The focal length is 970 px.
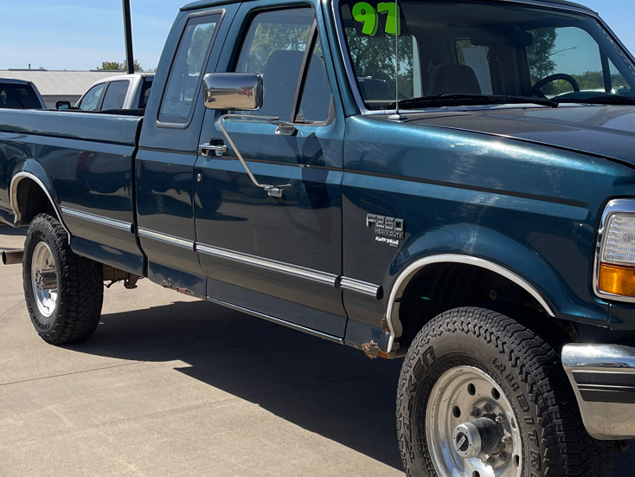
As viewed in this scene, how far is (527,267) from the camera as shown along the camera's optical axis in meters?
3.00

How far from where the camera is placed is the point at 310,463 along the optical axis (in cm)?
435

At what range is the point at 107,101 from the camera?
13.4 metres

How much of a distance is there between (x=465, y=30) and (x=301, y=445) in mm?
2054

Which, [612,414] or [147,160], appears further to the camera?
[147,160]

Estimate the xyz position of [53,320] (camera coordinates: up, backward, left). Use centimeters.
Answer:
(-53, -657, 168)

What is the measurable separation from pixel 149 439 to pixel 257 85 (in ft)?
5.97

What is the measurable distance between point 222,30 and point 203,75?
243mm

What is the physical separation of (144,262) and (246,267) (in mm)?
1208

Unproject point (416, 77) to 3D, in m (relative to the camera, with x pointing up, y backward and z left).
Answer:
(0.68, -4.09, -0.42)

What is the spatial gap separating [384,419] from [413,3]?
6.80 feet

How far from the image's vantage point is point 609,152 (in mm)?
2850

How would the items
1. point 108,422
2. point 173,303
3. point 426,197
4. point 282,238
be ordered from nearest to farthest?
point 426,197 < point 282,238 < point 108,422 < point 173,303

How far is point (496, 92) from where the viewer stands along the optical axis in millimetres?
4224

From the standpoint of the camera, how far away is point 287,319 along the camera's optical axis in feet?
14.2

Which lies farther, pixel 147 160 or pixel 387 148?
pixel 147 160

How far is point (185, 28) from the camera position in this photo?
5.31m

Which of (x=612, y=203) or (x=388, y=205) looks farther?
(x=388, y=205)

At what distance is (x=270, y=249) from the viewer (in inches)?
170

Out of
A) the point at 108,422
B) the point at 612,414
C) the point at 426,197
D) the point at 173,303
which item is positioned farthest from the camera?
the point at 173,303

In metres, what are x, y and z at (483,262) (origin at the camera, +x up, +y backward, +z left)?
(-0.08, -3.13, -0.54)

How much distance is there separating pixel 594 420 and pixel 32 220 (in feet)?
16.8

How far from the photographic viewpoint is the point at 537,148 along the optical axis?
3017mm
